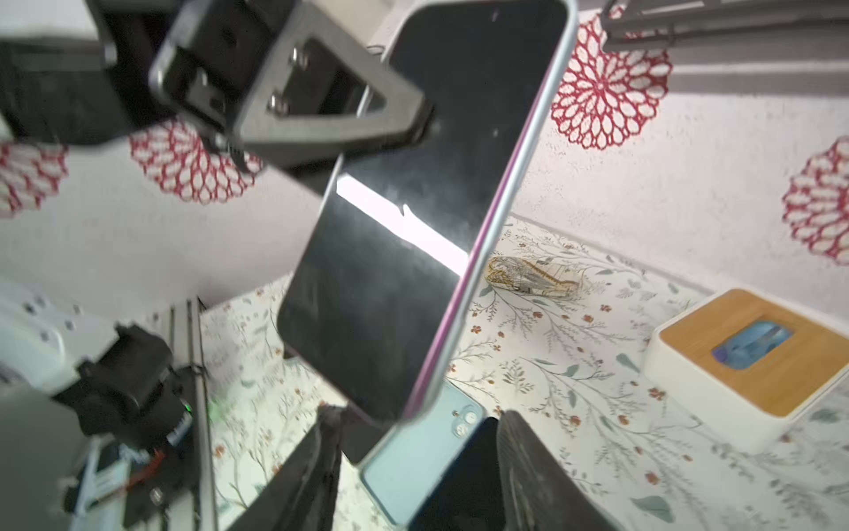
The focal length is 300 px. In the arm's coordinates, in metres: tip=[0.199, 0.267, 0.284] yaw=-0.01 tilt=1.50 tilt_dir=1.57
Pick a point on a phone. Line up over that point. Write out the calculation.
Phone: at (403, 275)
Where the gripper would land: (419, 427)
Offset right in the picture ≈ 0.001 m
Offset up in the picture ≈ 0.031 m
Picture right, in the arm's axes = (cos(yaw), sin(yaw)) = (cos(-0.01), sin(-0.01)) = (1.000, -0.010)
Picture up, in the arm's axes = (-sin(yaw), cos(yaw)) = (0.010, 1.000)
Move = offset right × picture right + offset up × picture up = 0.001 × (1.000, -0.010) + 0.031 × (0.010, 1.000) = (0.001, 0.031) m
New position = tip + move = (0.199, 0.267) + (0.001, 0.031) = (0.200, 0.298) m
Length of the move = √(0.001² + 0.031²) = 0.031 m
Lined up already (within 0.02 m)? 0.031 ≥ 0.02, so no
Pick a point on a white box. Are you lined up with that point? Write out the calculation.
White box: at (717, 403)
Where the gripper would land: (419, 427)
Offset right in the picture ≈ 0.273 m
Offset up in the picture ≈ 0.134 m
Picture right, in the arm's axes = (cos(yaw), sin(yaw)) = (cos(-0.01), sin(-0.01)) = (1.000, -0.010)
Picture up, in the arm's axes = (-sin(yaw), cos(yaw)) = (0.010, 1.000)
Move = offset right × picture right + offset up × picture up = 0.273 × (1.000, -0.010) + 0.134 × (0.010, 1.000) = (0.274, 0.131) m
New position = tip + move = (0.199, 0.267) + (0.274, 0.131) = (0.473, 0.398) m
Length of the move = √(0.274² + 0.131²) = 0.304 m
Lined up (within 0.02 m)? 0.304 ≥ 0.02, so no
